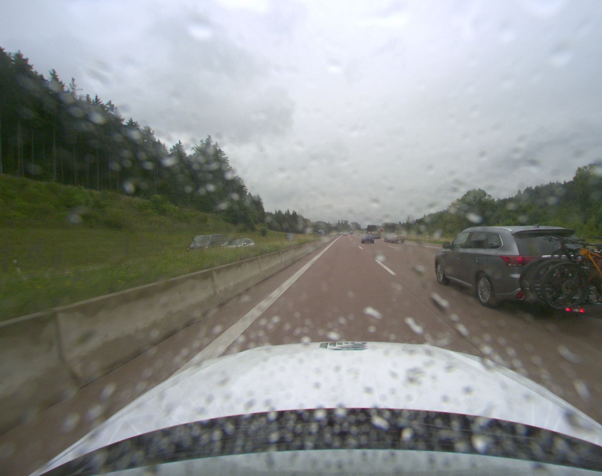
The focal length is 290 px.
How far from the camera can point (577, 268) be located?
327 cm

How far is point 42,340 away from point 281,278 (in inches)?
296

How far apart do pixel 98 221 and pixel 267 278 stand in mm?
40816

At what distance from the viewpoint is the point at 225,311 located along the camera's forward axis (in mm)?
6215

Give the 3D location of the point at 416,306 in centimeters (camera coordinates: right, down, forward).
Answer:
(240, 139, 573)

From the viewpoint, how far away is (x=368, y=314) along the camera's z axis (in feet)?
17.7

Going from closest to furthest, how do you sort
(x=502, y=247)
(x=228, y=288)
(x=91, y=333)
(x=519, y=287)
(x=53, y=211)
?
1. (x=91, y=333)
2. (x=519, y=287)
3. (x=502, y=247)
4. (x=228, y=288)
5. (x=53, y=211)

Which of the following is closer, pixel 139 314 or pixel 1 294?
pixel 1 294

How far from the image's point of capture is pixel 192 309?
5.59 meters

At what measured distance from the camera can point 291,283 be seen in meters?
9.24

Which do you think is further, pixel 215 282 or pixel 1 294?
pixel 215 282

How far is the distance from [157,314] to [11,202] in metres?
45.6

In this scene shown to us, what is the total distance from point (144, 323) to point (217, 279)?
246 centimetres

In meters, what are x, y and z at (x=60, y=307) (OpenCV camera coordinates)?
(-2.58, 0.74, 3.57)

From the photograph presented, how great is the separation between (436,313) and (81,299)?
5335mm

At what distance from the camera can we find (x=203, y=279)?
6.32 meters

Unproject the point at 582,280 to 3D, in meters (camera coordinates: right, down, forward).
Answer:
(3.55, 0.53, 3.21)

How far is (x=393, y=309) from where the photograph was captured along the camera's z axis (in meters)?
5.63

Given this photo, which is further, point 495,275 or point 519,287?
point 495,275

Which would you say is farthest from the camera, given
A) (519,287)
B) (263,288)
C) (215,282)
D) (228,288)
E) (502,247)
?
(263,288)

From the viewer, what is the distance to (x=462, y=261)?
6561 millimetres

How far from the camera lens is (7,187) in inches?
1559

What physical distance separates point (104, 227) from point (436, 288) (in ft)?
152
